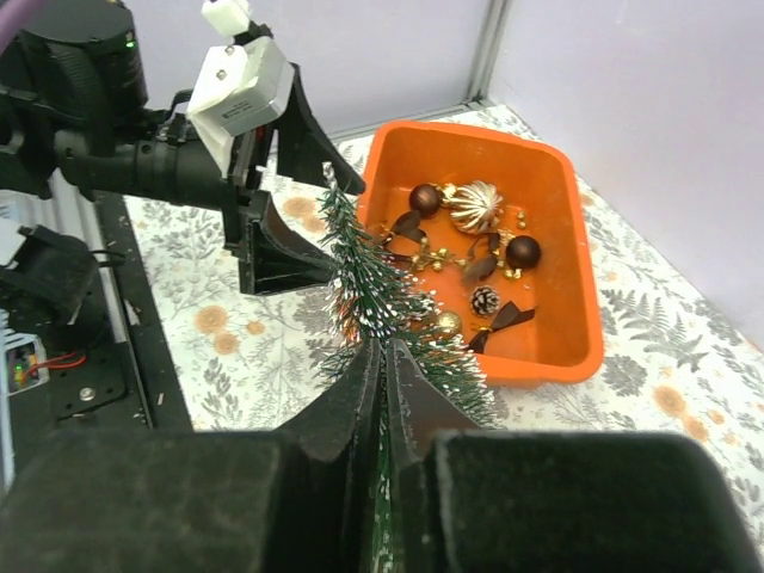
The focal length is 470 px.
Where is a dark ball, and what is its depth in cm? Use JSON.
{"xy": [523, 250], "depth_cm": 63.5}
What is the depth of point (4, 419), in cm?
47.8
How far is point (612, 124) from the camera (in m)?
0.72
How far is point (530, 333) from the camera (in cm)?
60.3
